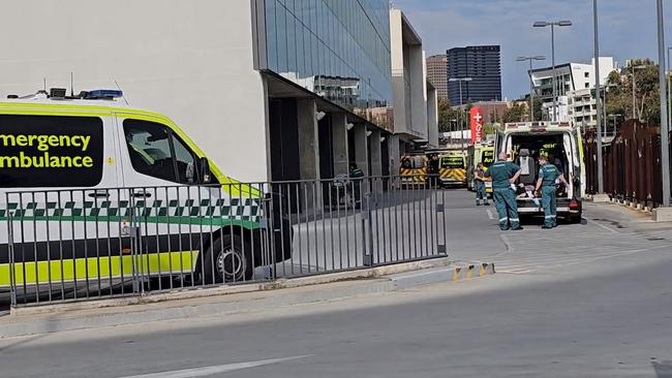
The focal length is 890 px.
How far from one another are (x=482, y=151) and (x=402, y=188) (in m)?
33.4

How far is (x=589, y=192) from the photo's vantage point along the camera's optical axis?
1513 inches

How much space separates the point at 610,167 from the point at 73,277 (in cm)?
2802

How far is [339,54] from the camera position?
3762cm

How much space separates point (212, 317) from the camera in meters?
10.2

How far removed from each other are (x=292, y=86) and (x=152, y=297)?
16540 millimetres

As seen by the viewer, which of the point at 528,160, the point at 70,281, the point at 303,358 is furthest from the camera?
the point at 528,160

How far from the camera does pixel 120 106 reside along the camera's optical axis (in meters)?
11.1

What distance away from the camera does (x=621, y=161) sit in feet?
102

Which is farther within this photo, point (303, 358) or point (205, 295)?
point (205, 295)

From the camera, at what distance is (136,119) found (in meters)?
11.2

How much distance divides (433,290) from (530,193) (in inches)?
442

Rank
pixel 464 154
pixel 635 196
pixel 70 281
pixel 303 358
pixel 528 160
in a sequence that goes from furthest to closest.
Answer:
1. pixel 464 154
2. pixel 635 196
3. pixel 528 160
4. pixel 70 281
5. pixel 303 358

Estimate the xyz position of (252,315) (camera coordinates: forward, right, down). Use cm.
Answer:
(1025, -96, 145)

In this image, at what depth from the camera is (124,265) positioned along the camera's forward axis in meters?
10.4

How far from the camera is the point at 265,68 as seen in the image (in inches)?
893

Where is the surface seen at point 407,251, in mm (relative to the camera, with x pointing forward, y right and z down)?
(12852, 1034, 900)

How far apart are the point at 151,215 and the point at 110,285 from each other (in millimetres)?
954

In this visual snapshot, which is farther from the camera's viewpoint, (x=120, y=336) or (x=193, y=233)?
(x=193, y=233)

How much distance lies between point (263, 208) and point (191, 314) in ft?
5.54

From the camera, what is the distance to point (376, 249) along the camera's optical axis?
12.3 meters

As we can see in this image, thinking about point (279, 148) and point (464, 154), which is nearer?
point (279, 148)

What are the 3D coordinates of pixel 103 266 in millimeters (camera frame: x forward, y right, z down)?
(10344, -2689, 904)
